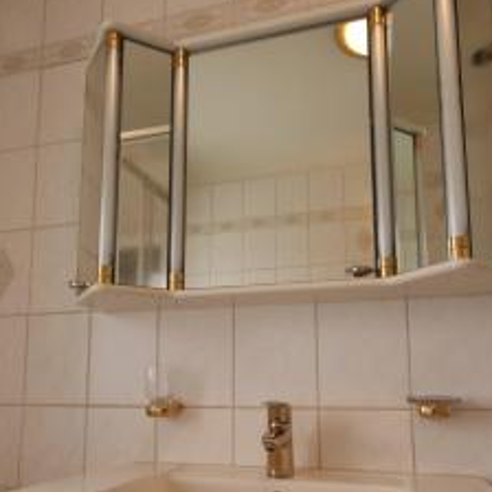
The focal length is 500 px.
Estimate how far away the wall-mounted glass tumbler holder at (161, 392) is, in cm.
118.9
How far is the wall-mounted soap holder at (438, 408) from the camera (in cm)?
96.5
